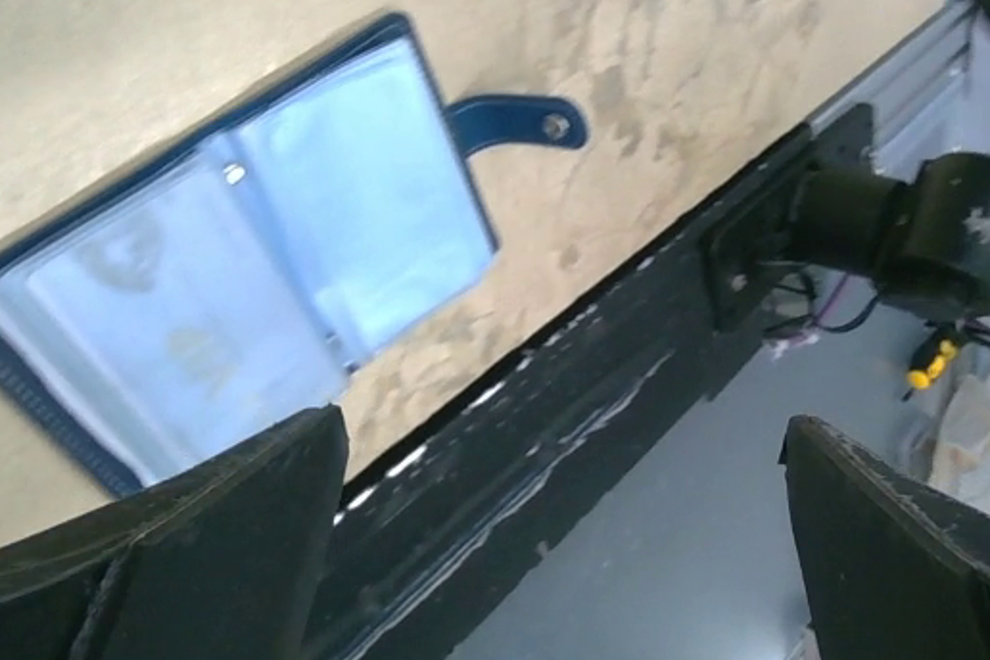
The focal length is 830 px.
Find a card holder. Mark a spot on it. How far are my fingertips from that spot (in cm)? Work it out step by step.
Where the fingertips would meet: at (561, 428), depth ≈ 14.8 cm
Card holder: at (177, 319), depth ≈ 23.6 cm
Forward = object depth - fingertip depth = 23.6 - 14.8 = 8.8 cm
Right of the fingertips ≈ -11.6 cm
Down from the fingertips ≈ -1.7 cm
Distance = sqrt(forward^2 + right^2 + down^2) = sqrt(8.8^2 + (-11.6)^2 + (-1.7)^2) = 14.7 cm
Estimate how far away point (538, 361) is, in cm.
37.9
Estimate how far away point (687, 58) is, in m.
0.409
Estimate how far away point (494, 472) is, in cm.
37.7
